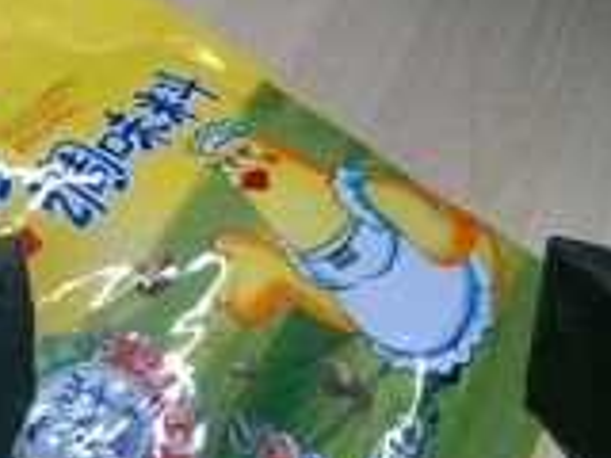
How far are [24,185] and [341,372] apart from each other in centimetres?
7.8

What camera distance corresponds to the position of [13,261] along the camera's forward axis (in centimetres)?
9.3

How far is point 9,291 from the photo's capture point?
0.294 feet

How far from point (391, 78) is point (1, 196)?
0.446 ft

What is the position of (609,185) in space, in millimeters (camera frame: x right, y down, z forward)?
(90, -13, 260)

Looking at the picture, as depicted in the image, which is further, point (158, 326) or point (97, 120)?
point (97, 120)

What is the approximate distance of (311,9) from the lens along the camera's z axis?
0.274 meters

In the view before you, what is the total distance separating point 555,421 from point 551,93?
19.7 cm

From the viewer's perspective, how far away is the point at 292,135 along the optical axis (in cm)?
20.8

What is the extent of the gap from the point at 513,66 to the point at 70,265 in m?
0.176

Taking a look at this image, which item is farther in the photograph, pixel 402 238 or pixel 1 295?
pixel 402 238

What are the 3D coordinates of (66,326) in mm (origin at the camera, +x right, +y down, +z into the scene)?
(-48, 19, 161)

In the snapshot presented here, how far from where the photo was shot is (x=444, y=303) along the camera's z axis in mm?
186

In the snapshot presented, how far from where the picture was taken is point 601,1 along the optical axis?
12.71 inches

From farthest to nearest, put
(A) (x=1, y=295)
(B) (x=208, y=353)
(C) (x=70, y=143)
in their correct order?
(C) (x=70, y=143), (B) (x=208, y=353), (A) (x=1, y=295)

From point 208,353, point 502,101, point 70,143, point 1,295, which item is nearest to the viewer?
point 1,295

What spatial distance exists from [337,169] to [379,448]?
7.1 cm

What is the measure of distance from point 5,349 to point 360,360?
93 mm

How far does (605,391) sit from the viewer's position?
92mm

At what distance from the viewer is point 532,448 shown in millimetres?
177

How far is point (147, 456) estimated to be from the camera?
14.8 centimetres

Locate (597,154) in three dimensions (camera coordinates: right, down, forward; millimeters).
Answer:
(89, -23, 267)

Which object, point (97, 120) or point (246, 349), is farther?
point (97, 120)
